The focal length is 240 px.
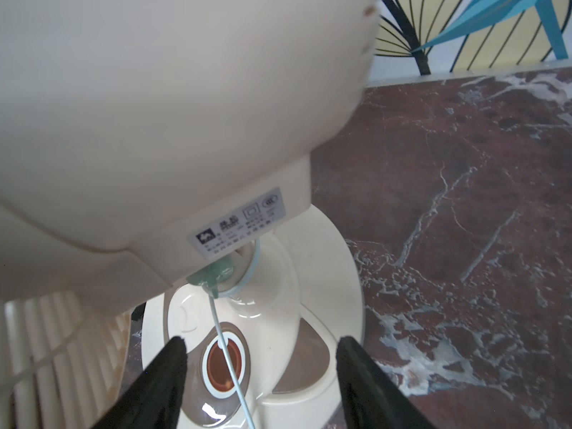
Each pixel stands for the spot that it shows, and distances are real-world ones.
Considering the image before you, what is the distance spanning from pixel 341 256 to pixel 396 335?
0.067 m

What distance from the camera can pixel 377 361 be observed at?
185mm

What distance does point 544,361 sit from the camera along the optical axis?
0.532ft

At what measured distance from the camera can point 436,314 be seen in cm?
18.8

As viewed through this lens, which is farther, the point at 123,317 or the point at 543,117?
the point at 543,117

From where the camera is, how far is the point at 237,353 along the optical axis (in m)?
0.194

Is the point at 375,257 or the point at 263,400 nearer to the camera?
the point at 263,400

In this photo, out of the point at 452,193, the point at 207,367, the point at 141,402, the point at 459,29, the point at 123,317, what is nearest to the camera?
the point at 141,402

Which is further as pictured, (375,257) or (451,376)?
(375,257)

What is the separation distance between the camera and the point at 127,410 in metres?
0.058

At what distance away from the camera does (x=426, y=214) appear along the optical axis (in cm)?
22.1

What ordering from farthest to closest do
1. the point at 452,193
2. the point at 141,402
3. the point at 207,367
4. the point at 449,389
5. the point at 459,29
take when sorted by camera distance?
the point at 459,29 > the point at 452,193 > the point at 207,367 > the point at 449,389 > the point at 141,402

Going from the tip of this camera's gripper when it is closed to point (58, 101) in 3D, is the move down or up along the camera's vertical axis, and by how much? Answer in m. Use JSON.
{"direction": "up", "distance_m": 0.070}

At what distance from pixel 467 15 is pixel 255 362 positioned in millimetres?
362

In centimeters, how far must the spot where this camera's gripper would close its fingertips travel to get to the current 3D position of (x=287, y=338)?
10.7

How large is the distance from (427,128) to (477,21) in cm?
11.0

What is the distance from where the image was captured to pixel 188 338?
21.6cm

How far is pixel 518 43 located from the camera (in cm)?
26.6

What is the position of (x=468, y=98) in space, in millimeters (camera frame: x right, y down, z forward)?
(178, -108, 259)

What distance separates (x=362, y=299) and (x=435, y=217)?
9.0 cm

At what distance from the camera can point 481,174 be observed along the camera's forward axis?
22.2 centimetres

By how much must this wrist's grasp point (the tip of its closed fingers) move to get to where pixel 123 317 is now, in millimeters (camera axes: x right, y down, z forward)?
(-68, -3, 13)

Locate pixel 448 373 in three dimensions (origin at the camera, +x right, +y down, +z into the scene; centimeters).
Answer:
(10.5, 9.6, 17.1)

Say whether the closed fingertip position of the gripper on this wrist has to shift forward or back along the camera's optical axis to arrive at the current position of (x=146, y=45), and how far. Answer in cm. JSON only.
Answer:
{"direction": "back", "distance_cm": 5.3}

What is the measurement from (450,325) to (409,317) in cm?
2.4

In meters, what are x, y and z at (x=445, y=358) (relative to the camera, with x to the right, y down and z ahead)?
(0.105, 0.090, 0.175)

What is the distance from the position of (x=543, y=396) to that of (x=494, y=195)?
0.126 meters
